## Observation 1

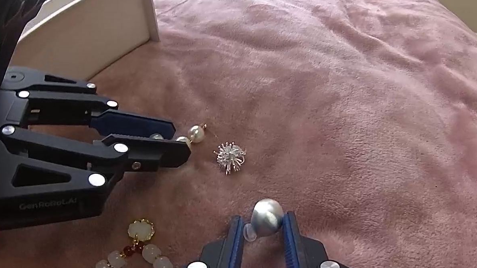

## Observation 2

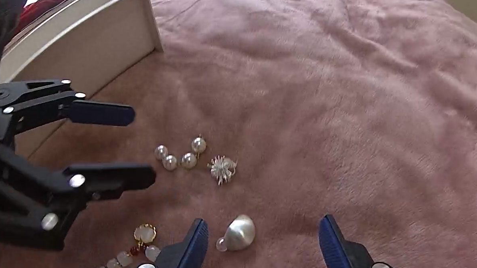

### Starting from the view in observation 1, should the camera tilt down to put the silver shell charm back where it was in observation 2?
no

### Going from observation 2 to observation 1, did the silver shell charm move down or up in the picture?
up

